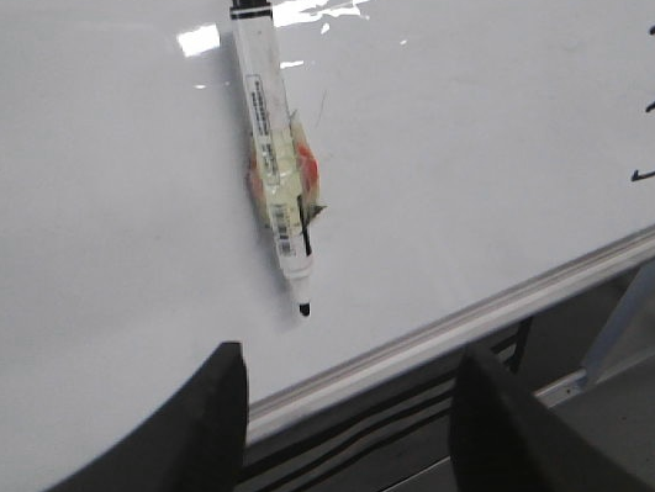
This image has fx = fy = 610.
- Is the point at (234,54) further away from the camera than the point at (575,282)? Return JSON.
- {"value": false}
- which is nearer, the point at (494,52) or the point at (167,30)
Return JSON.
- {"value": "point at (167,30)"}
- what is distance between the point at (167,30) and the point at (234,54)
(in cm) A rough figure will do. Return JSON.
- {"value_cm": 3}
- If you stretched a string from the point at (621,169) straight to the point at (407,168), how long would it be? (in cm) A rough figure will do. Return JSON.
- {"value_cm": 13}
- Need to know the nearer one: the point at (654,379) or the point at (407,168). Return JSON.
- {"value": "point at (407,168)"}
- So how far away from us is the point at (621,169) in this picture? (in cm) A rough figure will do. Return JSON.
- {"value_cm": 32}
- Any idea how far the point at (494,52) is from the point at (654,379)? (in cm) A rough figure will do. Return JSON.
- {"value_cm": 108}
